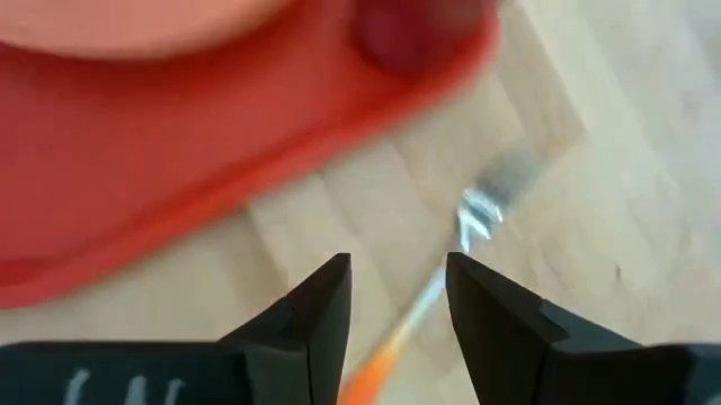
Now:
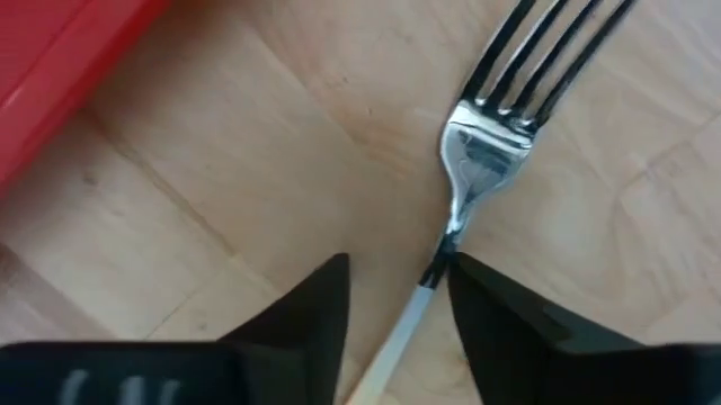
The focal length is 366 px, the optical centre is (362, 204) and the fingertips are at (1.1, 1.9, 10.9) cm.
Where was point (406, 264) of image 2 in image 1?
[428, 267]
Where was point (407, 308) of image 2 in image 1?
[417, 300]
